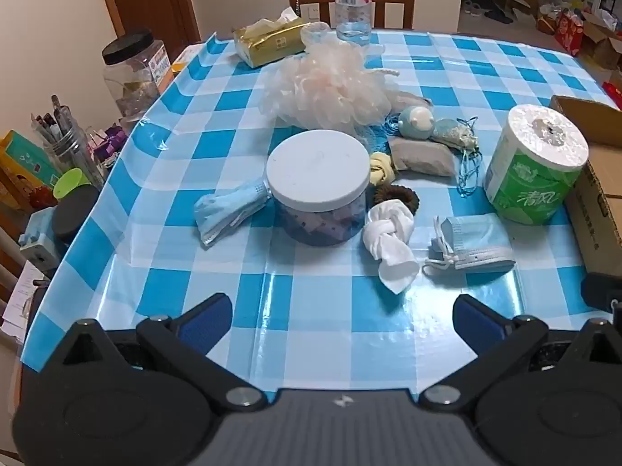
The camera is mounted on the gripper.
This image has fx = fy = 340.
1. relative to the black lid at (131, 43), is the blue face mask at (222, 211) down or up in the photo
down
2. With the white lid at (315, 170) as the reference, is the black lid at (131, 43) down or up on screen?
up
3. Would the black lid at (131, 43) have to shift to the right or to the left to be centred horizontally in the shot?
right
4. To reach the white lid at (315, 170), which way would the black lid at (131, 43) need to slide across the image, right or left?
right
5. Based on the image, is the white lid at (315, 170) less than 20 centimetres across?
yes
